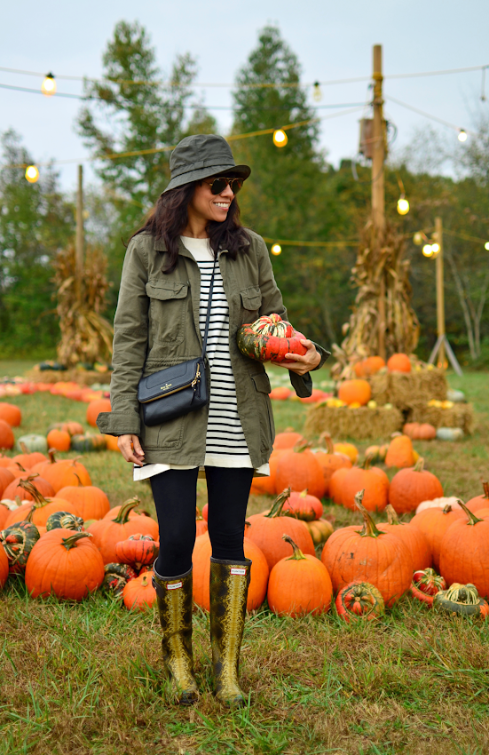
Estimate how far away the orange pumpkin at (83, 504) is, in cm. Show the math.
Edges: (56, 496), (107, 496)
Real size ≈ 31.1 cm
Size in pixels = 107 − 56 = 51 px
Focal length ≈ 630 px
Distance = focal length × real size ÷ size in pixels = 630 × 31.1 ÷ 51 = 384.2 cm
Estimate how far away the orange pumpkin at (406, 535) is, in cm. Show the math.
Edges: (385, 508), (432, 564)
Real size ≈ 36.3 cm
Size in pixels = √((432 − 385)² + (564 − 508)²) = 73 px
Distance = focal length × real size ÷ size in pixels = 630 × 36.3 ÷ 73 = 313.3 cm
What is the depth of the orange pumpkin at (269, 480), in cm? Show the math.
Edges: (275, 449), (262, 494)
Real size ≈ 34.5 cm
Size in pixels = √((275 − 262)² + (494 − 449)²) = 47 px
Distance = focal length × real size ÷ size in pixels = 630 × 34.5 ÷ 47 = 462.4 cm
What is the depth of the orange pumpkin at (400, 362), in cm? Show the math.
Edges: (386, 363), (411, 363)
Real size ≈ 30.1 cm
Size in pixels = 411 − 386 = 25 px
Distance = focal length × real size ÷ size in pixels = 630 × 30.1 ÷ 25 = 758.5 cm
